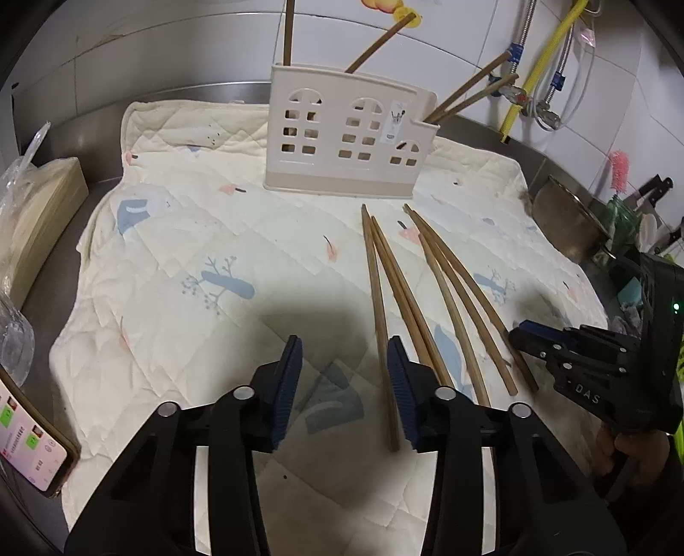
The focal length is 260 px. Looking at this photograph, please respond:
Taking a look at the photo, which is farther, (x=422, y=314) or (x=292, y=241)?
(x=292, y=241)

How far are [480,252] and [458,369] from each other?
0.166 metres

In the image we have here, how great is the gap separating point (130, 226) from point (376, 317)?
0.251 m

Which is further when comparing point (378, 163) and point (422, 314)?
point (378, 163)

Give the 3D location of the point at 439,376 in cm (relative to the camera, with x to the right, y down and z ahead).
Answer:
(6.7, 7.1, 16.8)

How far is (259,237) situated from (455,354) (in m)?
0.193

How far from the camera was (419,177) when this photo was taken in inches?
15.13

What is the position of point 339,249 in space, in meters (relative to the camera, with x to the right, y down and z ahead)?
(-0.004, -0.025, 0.239)

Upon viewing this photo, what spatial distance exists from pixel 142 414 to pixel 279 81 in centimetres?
28.5

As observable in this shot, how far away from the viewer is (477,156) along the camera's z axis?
0.420m

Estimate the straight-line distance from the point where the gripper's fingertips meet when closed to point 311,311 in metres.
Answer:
0.064

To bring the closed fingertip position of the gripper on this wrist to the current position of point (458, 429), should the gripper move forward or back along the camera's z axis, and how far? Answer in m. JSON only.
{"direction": "back", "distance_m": 0.071}

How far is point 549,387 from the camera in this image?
17.3 centimetres

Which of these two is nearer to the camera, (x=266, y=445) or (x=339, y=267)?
(x=266, y=445)

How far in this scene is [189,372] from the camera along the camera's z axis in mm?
137

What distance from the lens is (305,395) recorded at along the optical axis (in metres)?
0.147

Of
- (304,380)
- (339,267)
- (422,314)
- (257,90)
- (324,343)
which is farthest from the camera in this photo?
(257,90)

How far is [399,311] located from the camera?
20.5 centimetres

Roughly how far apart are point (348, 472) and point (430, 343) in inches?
4.24

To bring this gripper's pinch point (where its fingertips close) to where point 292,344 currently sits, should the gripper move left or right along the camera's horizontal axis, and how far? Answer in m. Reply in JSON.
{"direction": "left", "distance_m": 0.022}

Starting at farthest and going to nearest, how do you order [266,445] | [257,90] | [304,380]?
[257,90] → [304,380] → [266,445]

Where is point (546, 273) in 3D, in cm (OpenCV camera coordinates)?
(28.6, -0.4, 29.4)

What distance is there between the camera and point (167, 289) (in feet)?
0.560

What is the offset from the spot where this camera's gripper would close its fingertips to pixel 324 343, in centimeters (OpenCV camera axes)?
(-1.3, 1.0, 4.4)

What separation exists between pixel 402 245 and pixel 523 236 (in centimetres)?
25.0

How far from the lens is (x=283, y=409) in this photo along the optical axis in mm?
80

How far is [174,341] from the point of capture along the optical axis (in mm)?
147
